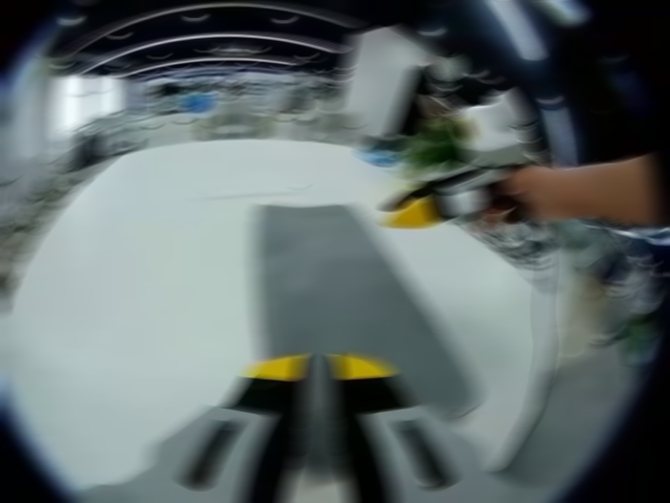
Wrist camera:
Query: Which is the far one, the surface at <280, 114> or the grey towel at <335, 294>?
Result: The surface at <280, 114>
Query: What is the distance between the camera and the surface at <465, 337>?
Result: Approx. 0.236 metres
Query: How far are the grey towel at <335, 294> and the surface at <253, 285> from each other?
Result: Approx. 0.095 metres
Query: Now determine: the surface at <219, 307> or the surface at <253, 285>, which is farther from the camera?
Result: The surface at <253, 285>
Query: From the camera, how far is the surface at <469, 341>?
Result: Approx. 0.233 metres
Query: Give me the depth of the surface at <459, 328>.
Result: Approx. 0.248 metres
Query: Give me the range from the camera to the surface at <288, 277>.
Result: Approx. 0.264 metres
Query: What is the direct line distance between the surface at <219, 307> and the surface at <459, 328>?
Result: Approx. 0.294 metres
